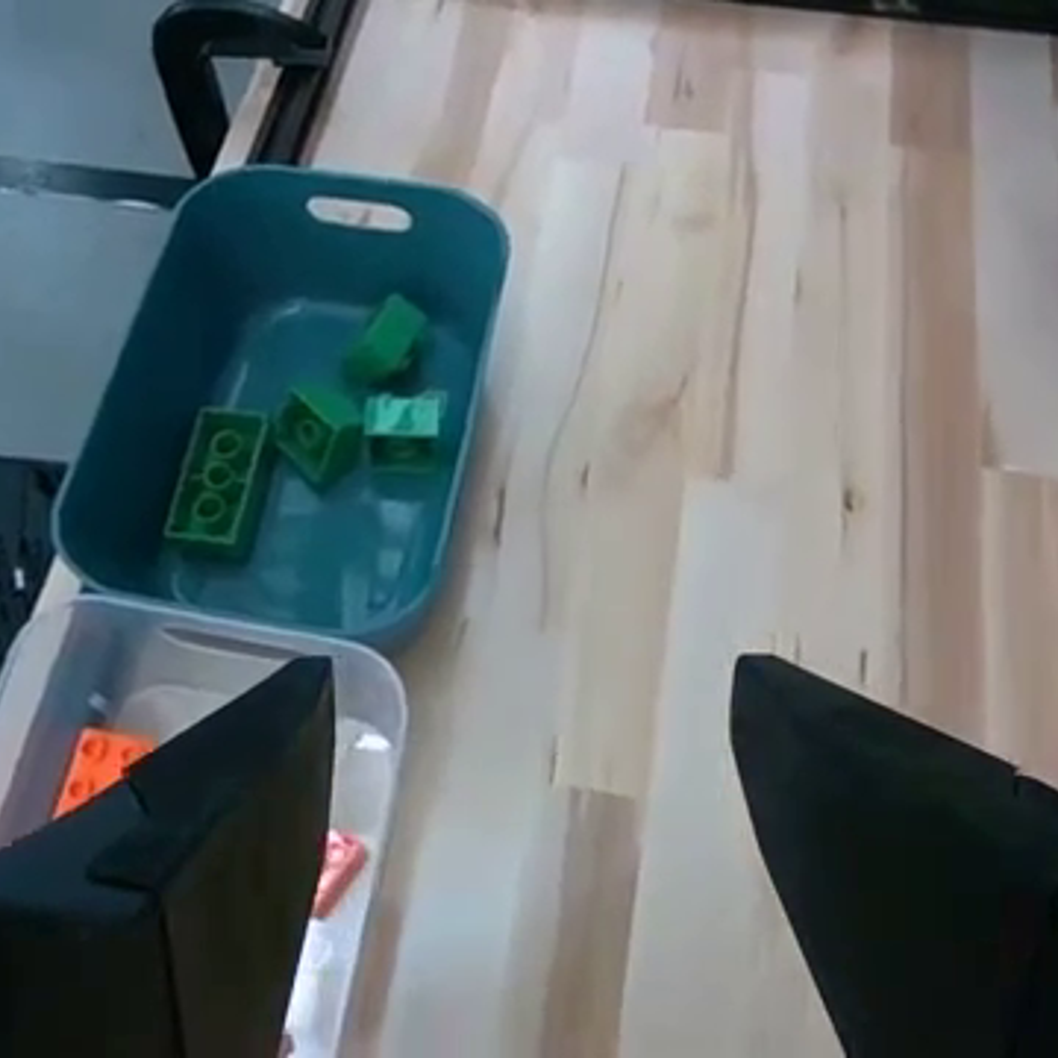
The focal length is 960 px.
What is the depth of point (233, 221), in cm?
43.1
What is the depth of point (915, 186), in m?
0.502
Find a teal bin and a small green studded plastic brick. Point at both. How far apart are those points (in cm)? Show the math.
Teal bin: at (280, 265), depth ≈ 45.7 cm
Small green studded plastic brick: at (216, 509), depth ≈ 42.1 cm
Gap in the image plane ≈ 12.0 cm
Depth gap = 45.7 - 42.1 = 3.6 cm
Total distance = sqrt(gap in the image plane^2 + depth gap^2) = sqrt(12.0^2 + 3.6^2) = 12.5 cm
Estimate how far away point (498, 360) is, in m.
0.469
